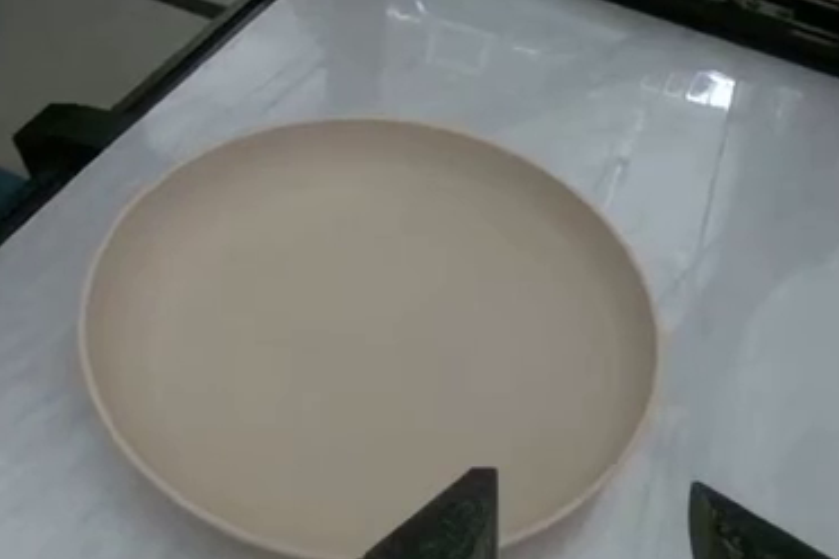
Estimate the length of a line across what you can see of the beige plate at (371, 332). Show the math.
Real size ≈ 19.0 cm
Opposite edges: (83, 369), (652, 307)
Apparent size = √((652 − 83)² + (369 − 307)²) = 572 px
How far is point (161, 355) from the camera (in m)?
0.250
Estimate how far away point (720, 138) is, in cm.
39.6
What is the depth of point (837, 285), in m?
0.338
